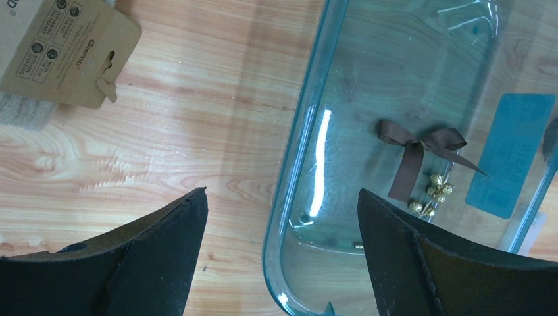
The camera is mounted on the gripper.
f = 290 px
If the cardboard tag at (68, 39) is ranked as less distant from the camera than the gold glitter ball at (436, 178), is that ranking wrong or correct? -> Correct
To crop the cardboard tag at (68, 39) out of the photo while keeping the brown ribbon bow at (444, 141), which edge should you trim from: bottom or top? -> Top
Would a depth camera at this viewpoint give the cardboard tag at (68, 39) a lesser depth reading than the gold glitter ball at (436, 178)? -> Yes
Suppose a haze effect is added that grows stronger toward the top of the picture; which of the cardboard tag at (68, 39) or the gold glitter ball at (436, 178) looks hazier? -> The cardboard tag
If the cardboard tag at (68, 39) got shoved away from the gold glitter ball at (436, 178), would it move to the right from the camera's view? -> No
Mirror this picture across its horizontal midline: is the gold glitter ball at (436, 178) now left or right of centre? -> Right
